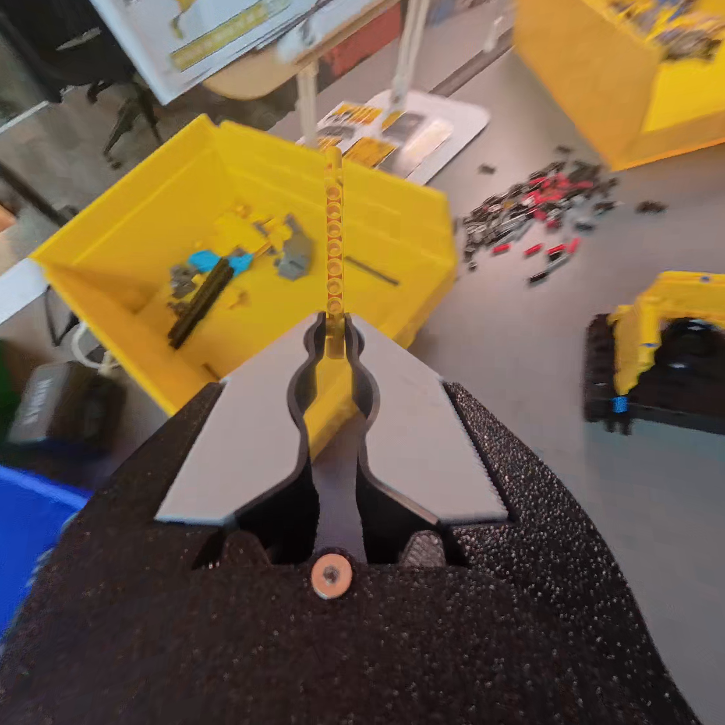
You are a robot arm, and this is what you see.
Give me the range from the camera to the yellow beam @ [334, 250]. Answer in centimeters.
14.6 cm

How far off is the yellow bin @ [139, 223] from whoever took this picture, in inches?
13.2 in

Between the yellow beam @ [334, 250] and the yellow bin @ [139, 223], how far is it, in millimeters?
298 mm

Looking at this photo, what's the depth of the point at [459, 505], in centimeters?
6.8 cm

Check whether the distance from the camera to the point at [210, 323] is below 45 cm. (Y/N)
Y

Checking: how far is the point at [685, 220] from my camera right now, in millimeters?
307 mm

